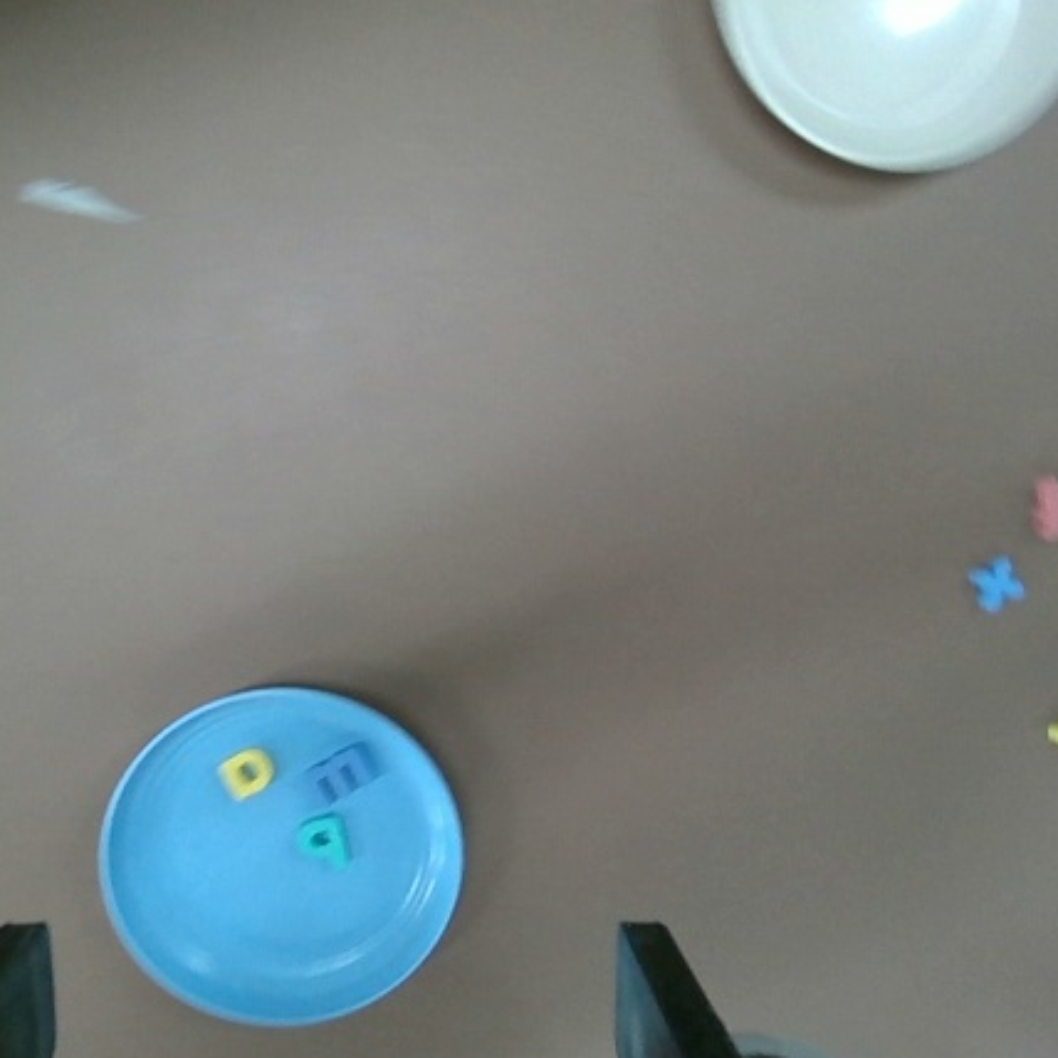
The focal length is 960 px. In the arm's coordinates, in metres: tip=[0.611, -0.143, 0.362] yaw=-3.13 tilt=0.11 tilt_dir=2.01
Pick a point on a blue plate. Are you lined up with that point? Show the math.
Blue plate: pixel (283, 831)
Spot straight below the gripper: (349, 571)
Error right in the picture ≈ -0.042 m
Error up in the picture ≈ -0.147 m
Picture right, in the arm's axes = (cos(yaw), sin(yaw)) = (cos(-3.13), sin(-3.13)) = (-1.000, -0.012)
Picture up, in the arm's axes = (-sin(yaw), cos(yaw)) = (0.012, -1.000)
Move = error right × picture right + error up × picture up = -0.042 × (-1.000, -0.012) + (-0.147) × (0.012, -1.000) = (0.040, 0.148) m
Target = tip + move = (0.611, -0.143) + (0.040, 0.148) = (0.651, 0.005) m
Length of the move = √(0.040² + 0.148²) = 0.153 m
Lined up (within 0.02 m)? 0.153 ≥ 0.02, so no
